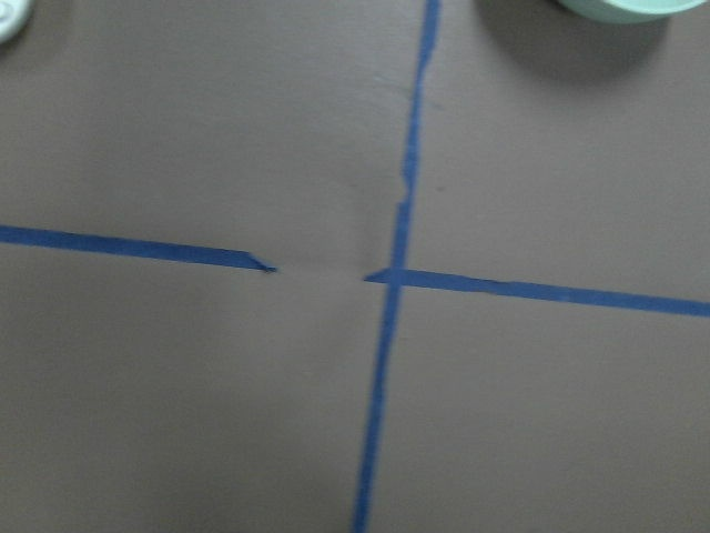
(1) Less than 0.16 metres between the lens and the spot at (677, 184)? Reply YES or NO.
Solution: NO.
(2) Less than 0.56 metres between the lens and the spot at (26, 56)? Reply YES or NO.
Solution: YES.
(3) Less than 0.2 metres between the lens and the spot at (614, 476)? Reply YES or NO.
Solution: NO.
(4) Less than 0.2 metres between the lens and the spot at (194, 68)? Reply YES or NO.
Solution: NO.
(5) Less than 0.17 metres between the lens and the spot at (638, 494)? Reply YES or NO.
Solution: NO.
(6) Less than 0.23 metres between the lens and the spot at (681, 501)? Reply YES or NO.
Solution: NO.
